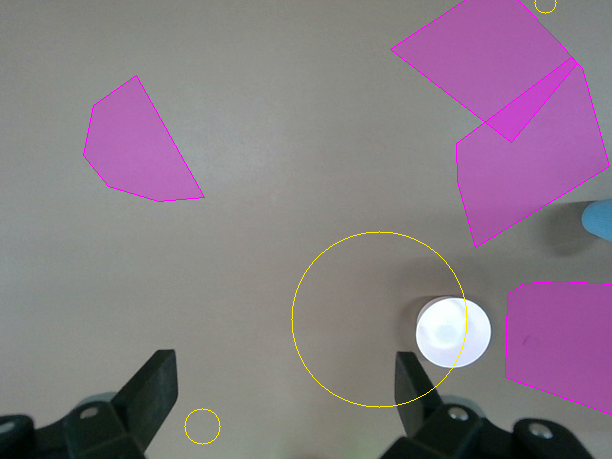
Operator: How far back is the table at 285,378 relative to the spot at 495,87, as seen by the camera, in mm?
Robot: Roughly 88 mm.
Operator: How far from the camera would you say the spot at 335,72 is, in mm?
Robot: I'd estimate 588 mm.
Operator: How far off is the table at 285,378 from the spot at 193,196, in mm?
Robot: Around 360 mm, point to point.
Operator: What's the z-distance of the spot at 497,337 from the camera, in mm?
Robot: 634 mm.
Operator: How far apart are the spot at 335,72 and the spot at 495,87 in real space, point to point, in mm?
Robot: 254 mm or so.
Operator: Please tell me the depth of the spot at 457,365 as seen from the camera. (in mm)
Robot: I'd estimate 610 mm.
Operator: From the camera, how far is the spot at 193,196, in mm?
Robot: The camera is 629 mm from the spot at 193,196.
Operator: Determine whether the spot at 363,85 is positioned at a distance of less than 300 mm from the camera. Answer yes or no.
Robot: No.
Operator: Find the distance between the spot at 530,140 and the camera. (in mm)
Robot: Its depth is about 586 mm.
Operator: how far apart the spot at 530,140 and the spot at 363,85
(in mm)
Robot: approx 279 mm
